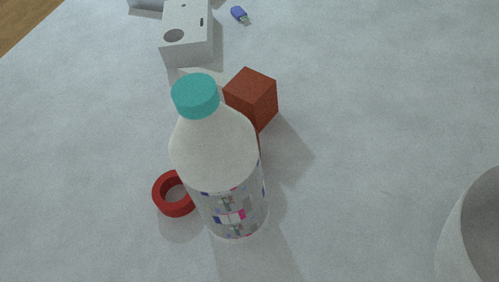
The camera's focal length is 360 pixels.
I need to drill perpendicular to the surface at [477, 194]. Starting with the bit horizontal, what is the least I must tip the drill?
5°.
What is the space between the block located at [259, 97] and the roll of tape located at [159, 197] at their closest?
4 inches.
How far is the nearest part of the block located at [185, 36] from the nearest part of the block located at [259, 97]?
4 inches.
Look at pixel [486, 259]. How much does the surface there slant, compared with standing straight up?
90°.
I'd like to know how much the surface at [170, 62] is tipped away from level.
90°.
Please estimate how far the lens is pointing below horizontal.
54°.
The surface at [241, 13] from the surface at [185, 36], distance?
5 inches.
